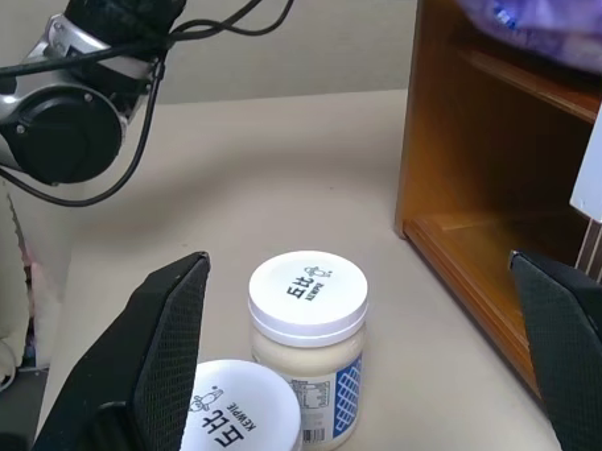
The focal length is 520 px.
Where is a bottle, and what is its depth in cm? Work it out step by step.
Pixel: (308, 296)
Opposite edges: (252, 353), (362, 353)
Apparent size = 362 − 252 = 110 px
Actual size ≈ 5.2 cm
Distance = focal length × actual size / apparent size = 520 × 5.2 / 110 = 24.6 cm
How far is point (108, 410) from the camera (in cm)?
6.7
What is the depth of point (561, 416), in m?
0.085
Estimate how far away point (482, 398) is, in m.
0.315
